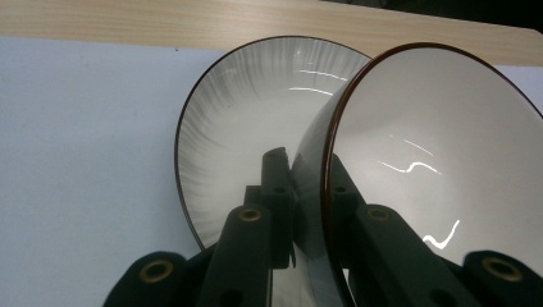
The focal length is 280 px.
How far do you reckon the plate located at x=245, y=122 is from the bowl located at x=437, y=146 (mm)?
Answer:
about 104 millimeters
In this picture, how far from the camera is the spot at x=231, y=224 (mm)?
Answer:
about 67 millimeters
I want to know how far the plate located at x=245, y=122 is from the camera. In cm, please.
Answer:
about 17.2 centimeters
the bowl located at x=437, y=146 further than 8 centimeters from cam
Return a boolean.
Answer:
true
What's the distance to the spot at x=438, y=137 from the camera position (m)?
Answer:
about 0.122 meters
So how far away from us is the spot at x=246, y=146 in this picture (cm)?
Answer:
about 16.7 centimeters
